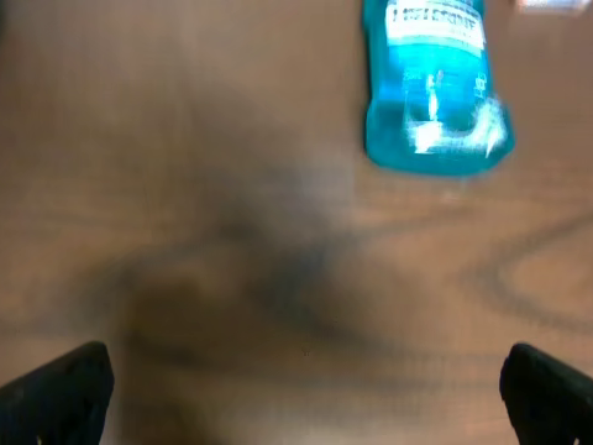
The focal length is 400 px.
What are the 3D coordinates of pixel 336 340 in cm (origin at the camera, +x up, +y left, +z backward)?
(-5.5, -1.9, -18.6)

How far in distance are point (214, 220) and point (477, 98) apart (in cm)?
14.9

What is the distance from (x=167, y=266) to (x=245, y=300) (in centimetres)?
4.0

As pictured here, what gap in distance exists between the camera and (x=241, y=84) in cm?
23.2

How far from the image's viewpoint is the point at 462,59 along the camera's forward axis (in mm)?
216

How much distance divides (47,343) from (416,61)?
22.4 centimetres

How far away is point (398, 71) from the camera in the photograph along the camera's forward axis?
0.214m

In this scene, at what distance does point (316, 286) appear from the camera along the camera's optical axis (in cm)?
19.4

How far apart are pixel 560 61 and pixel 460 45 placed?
0.336 feet

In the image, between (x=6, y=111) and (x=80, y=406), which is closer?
(x=80, y=406)

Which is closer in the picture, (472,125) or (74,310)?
(74,310)

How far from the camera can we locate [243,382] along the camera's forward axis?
175mm

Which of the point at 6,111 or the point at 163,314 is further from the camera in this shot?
the point at 6,111

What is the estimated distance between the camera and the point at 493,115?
0.203 m

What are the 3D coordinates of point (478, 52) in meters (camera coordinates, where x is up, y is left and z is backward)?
(0.095, -0.102, -0.222)

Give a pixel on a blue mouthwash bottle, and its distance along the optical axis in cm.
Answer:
(436, 85), 20.7 cm

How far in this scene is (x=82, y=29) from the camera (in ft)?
0.767

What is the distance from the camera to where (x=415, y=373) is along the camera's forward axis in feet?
0.606
